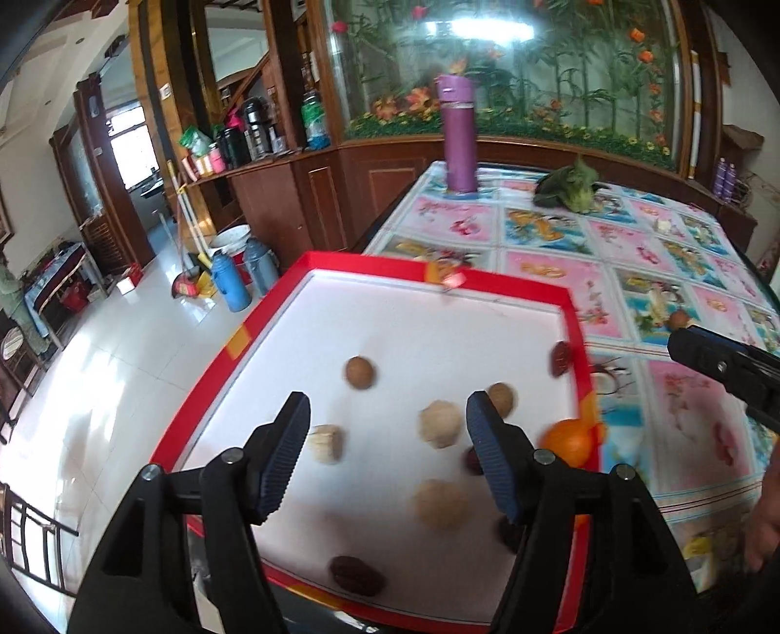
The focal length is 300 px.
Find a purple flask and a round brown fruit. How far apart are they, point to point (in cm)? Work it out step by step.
Purple flask: pixel (456, 93), depth ~ 38.1 cm
Round brown fruit: pixel (359, 370), depth ~ 19.2 cm
Gap in the image plane ~ 43.0 cm
Depth gap = 38.1 - 19.2 = 18.9 cm
Distance = sqrt(gap in the image plane**2 + depth gap**2) = sqrt(43.0**2 + 18.9**2) = 47.0 cm
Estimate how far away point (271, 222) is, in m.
1.486
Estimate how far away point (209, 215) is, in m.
1.636
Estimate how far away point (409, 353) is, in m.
0.227
